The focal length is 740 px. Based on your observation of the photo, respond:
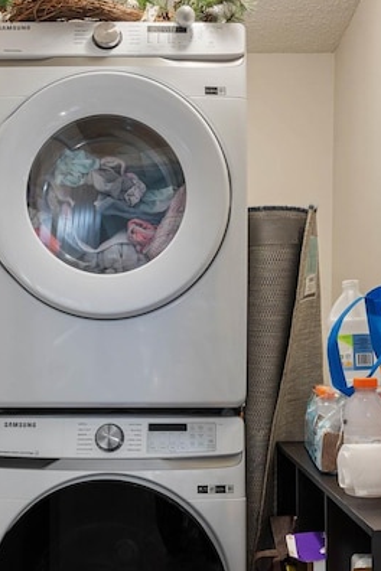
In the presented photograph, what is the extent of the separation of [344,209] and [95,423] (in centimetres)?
155

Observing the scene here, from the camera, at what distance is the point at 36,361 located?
1.71 metres

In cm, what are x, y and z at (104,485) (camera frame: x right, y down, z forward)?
(-20, 46, 166)

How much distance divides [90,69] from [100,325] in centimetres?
59

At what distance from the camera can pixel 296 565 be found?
5.30 ft

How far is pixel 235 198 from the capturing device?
1.76m

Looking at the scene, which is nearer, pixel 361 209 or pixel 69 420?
pixel 69 420

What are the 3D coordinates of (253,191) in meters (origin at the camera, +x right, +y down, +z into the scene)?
(0.26, -0.38, 3.13)

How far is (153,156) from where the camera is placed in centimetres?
179

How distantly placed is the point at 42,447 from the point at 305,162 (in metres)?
1.89

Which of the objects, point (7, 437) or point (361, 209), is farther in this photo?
point (361, 209)

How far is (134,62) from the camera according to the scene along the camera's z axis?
70.7 inches

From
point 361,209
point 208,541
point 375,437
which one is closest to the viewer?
point 375,437

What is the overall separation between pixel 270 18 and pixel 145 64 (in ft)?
3.99

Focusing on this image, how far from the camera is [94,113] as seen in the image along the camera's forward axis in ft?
5.71

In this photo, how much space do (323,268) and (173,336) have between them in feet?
4.92

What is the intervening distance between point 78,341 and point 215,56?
28.9 inches

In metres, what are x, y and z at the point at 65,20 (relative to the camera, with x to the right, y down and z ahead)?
(-0.30, -0.62, 1.83)

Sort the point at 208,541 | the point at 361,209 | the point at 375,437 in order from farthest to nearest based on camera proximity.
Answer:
the point at 361,209 > the point at 208,541 > the point at 375,437

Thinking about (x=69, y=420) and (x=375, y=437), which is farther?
(x=69, y=420)

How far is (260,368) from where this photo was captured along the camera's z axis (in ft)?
6.16

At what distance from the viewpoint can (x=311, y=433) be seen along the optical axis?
154 cm

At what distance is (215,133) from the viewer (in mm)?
1762
